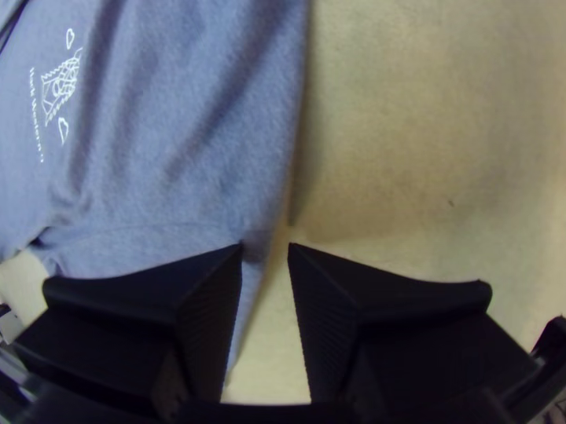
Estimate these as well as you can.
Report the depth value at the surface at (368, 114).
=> Along the camera's viewing axis, the surface at (368, 114) is 102 millimeters out.
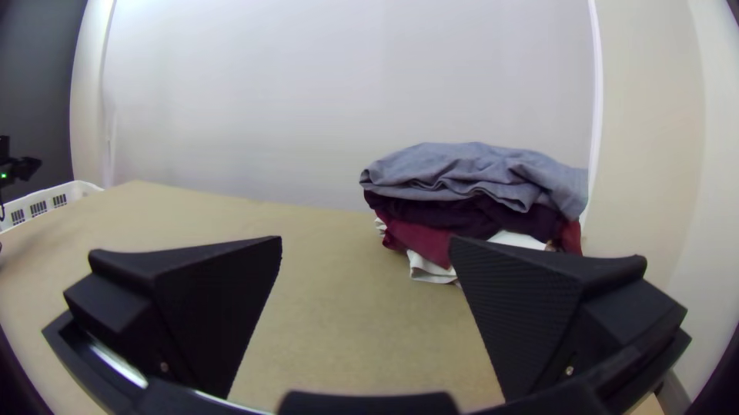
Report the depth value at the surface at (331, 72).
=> Along the camera's viewing axis, the surface at (331, 72) is 598 millimeters out.
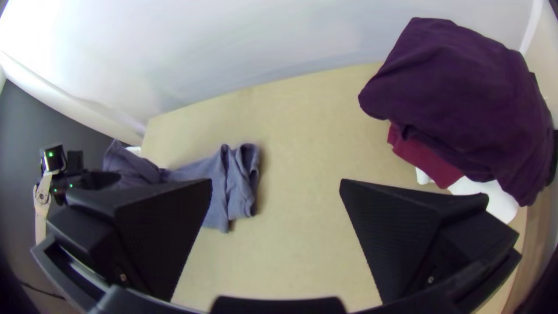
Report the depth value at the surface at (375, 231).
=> Along the camera's viewing axis, the surface at (375, 231) is 69 millimeters out.
